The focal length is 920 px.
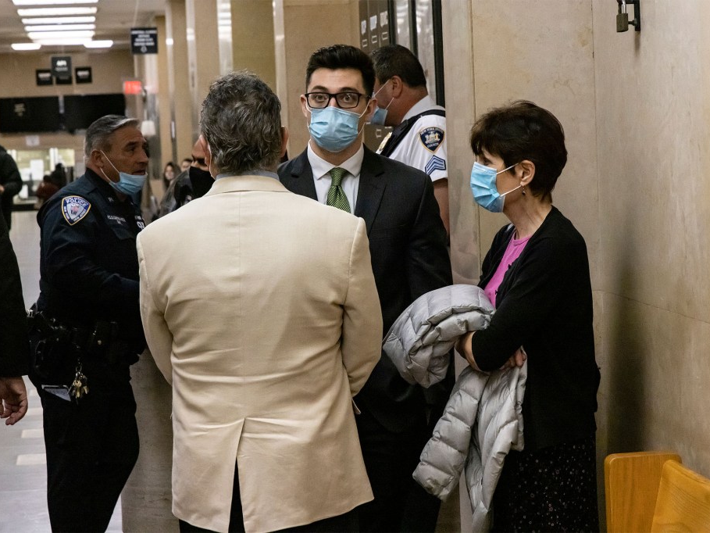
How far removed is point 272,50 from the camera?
10.7 metres

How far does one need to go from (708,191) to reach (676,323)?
0.43 meters

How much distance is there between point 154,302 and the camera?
81.6 inches

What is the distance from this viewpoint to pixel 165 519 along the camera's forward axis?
3935mm

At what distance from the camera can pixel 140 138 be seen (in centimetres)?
361

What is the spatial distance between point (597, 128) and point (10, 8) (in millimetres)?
19949

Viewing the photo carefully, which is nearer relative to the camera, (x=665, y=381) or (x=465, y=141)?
(x=665, y=381)

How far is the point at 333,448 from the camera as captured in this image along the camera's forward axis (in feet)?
6.77

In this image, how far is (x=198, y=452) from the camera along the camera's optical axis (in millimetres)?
2031

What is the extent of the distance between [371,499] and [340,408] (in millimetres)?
235

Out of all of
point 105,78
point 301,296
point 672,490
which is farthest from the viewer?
point 105,78

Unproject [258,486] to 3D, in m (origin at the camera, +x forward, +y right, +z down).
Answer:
(2.00, -0.21, 0.48)

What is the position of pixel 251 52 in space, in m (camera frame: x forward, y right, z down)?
(10.56, -1.19, -2.45)

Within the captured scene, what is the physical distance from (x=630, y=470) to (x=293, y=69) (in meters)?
5.93

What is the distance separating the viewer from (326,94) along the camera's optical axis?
2.88 metres

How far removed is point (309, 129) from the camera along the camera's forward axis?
2.88 metres

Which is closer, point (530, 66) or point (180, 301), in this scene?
point (180, 301)

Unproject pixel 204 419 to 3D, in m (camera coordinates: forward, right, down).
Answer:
(2.03, -0.33, 0.34)

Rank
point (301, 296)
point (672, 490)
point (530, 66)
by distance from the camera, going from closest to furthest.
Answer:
point (301, 296) < point (672, 490) < point (530, 66)

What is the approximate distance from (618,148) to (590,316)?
781mm

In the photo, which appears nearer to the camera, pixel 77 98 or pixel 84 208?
pixel 84 208

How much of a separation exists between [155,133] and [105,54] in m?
9.23

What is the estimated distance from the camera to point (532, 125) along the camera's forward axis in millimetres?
2545
